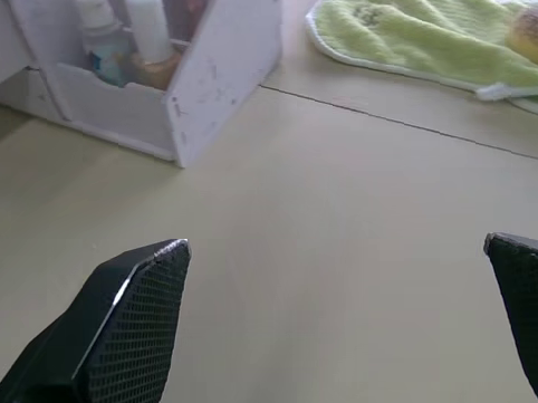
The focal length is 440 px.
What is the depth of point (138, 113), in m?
0.326
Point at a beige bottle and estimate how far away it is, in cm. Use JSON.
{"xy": [156, 59], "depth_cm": 31.8}
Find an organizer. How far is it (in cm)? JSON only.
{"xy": [231, 48], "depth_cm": 35.6}
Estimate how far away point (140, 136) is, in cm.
34.4
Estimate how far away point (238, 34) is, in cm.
35.8
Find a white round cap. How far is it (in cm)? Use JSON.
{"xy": [144, 2], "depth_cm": 29.1}
